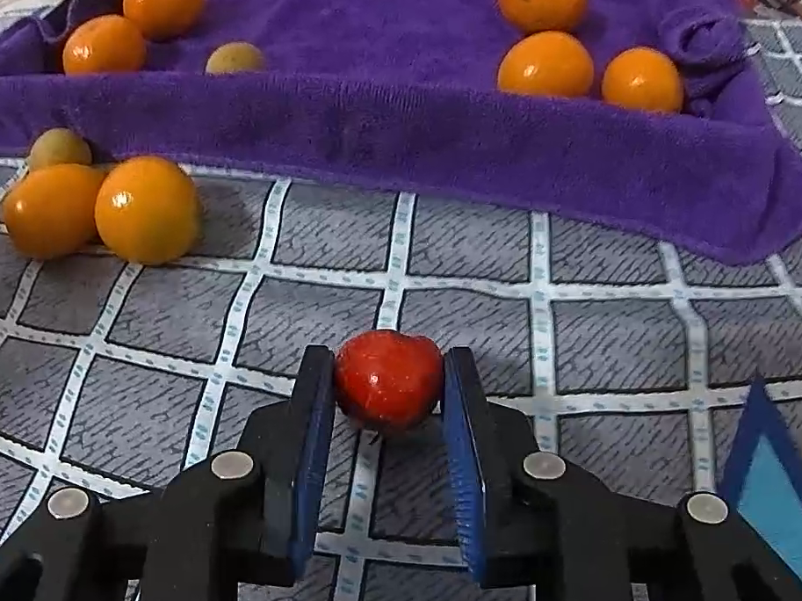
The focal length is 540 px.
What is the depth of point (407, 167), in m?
0.171
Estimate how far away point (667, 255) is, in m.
0.153
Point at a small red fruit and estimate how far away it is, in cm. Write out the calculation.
Pixel: (386, 390)
Edges: (388, 329), (388, 431)
Apparent size = 431 - 329 = 102 px
Real size: about 2.2 cm
Distance = focal length * real size / apparent size = 540 * 2.2 / 102 = 11.6 cm
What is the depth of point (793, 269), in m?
0.145
